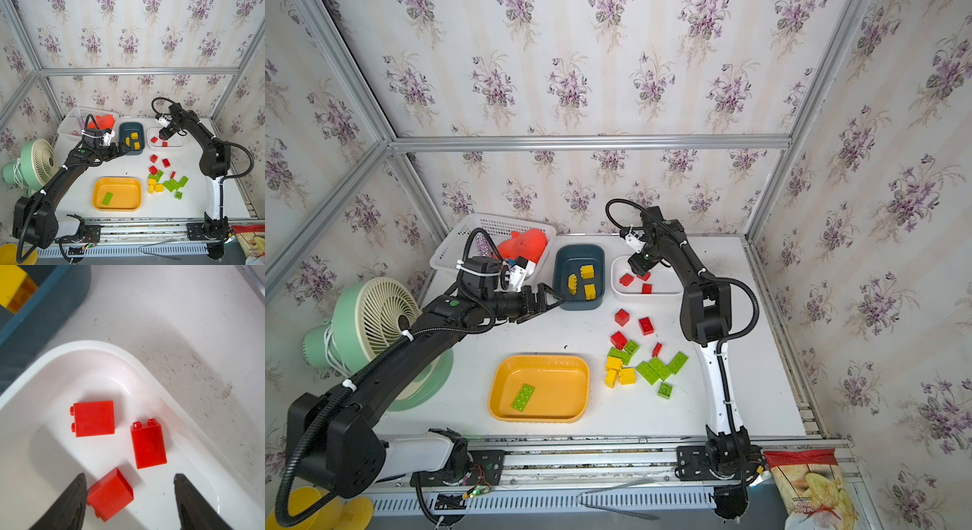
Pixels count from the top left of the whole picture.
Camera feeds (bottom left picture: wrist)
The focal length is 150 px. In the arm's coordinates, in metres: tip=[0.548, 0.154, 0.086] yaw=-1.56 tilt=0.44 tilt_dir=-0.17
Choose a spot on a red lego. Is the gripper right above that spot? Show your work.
Red lego: pixel (109, 494)
Going straight down, the gripper lands at: (121, 442)
Gap right in the image ≈ -0.013 m
Gap up in the image ≈ -0.046 m
Image right, in the arm's axes = (cos(yaw), sin(yaw)) = (cos(-1.56), sin(-1.56)) = (0.011, -1.000)
Image up, in the arm's axes = (-sin(yaw), cos(yaw)) = (1.000, 0.011)
Move = gap right · image right + gap up · image up = -0.013 · (0.011, -1.000) + (-0.046) · (1.000, 0.011) = (-0.046, 0.012) m
New position = tip + move = (0.548, 0.154) + (-0.046, 0.012) = (0.502, 0.166) m
Distance to move = √((-0.046)² + 0.012²) = 0.048 m
Lined up (within 0.02 m)? 0.048 ≥ 0.02, so no
